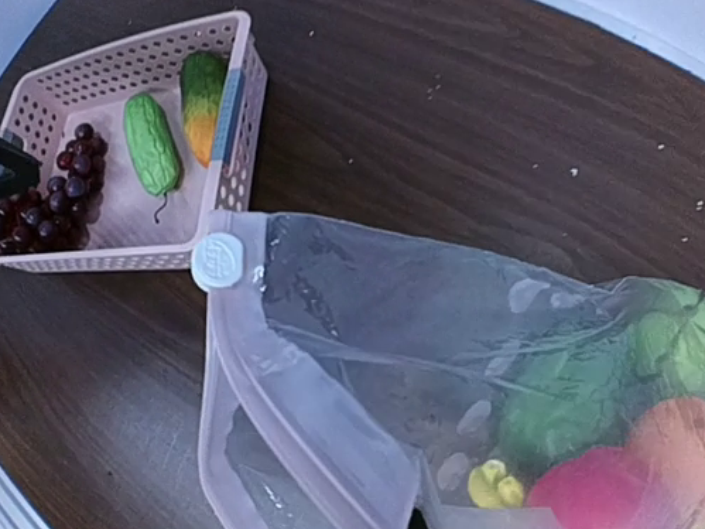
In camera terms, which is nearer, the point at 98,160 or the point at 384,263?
the point at 384,263

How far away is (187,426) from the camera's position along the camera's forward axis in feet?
1.208

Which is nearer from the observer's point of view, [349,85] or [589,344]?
[589,344]

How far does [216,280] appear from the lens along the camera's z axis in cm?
12.8

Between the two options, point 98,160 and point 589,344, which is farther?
point 98,160

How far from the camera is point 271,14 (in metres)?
0.455

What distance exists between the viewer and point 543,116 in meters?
0.363

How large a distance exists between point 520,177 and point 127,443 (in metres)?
0.403

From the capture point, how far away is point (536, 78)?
1.223ft

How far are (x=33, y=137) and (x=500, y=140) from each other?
479mm

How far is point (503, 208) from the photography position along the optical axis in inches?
13.87

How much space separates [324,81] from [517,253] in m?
0.231

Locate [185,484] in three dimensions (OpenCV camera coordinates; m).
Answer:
(-0.142, 0.181, 0.357)

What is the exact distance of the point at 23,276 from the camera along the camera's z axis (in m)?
0.454

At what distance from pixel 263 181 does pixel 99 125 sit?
0.751ft

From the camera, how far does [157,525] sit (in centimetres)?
35.3

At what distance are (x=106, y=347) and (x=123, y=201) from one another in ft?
0.455

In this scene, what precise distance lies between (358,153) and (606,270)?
219 mm

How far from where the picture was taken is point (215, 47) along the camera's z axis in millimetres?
395

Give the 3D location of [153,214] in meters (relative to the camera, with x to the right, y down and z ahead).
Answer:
(-0.185, -0.047, 0.418)

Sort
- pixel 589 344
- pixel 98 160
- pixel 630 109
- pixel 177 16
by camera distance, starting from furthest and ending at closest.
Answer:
1. pixel 177 16
2. pixel 98 160
3. pixel 630 109
4. pixel 589 344

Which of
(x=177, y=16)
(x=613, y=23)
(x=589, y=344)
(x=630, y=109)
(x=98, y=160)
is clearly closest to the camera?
(x=589, y=344)

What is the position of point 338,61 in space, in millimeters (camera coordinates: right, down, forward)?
(-15, -188, 419)
